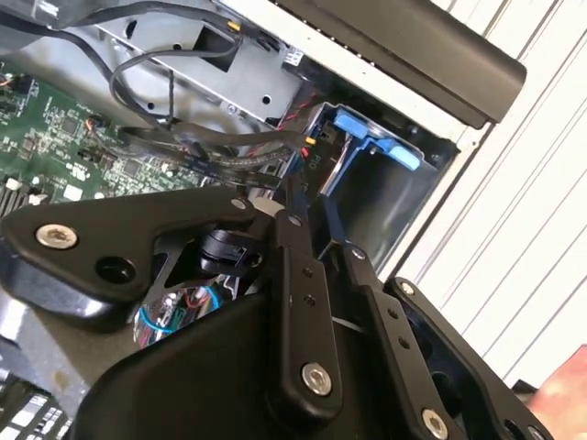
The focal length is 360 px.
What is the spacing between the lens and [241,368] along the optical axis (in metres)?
0.069

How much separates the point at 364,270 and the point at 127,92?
11.14 inches

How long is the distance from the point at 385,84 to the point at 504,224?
265mm

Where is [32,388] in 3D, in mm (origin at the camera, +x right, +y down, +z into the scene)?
(-264, 173, 366)

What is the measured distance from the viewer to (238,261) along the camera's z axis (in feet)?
0.360

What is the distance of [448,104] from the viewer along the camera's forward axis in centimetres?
16.4

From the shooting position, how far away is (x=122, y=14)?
0.202 meters

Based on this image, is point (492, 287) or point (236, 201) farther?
point (492, 287)

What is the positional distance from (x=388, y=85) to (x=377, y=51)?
1.5 centimetres

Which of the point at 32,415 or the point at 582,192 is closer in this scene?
the point at 582,192

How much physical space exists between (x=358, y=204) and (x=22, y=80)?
0.290m

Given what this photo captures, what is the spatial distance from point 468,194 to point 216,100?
250 millimetres

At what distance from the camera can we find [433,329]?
0.337 feet

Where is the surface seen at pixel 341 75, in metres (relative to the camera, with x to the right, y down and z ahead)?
(0.022, -0.063, 0.161)

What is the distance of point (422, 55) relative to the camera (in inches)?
6.24

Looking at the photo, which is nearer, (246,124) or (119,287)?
(119,287)

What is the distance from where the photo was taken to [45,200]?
1.038 feet

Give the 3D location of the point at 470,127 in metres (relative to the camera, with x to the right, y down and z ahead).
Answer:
(0.083, -0.042, 0.168)

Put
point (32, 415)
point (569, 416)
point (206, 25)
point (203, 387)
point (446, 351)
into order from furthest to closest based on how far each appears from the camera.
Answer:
point (569, 416), point (32, 415), point (206, 25), point (446, 351), point (203, 387)

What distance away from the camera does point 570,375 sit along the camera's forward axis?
514 mm

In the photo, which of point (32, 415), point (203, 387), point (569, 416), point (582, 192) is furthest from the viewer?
point (569, 416)

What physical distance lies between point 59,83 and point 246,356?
1.099 ft

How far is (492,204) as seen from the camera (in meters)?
0.350
